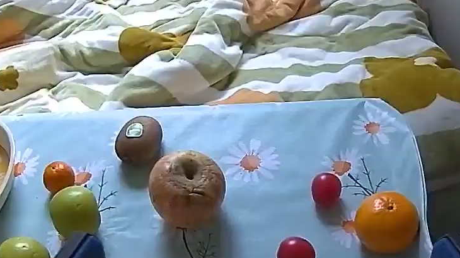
Ignore everything else; how wide is the kiwi at column 137, row 145? A rough figure will do. 2 inches.
Tell me if the wrinkled brown apple at column 186, row 182 is wider than 6 inches. No.
What distance is the kiwi at column 137, row 145 from the camera at? A rough figure will do. 16 inches.
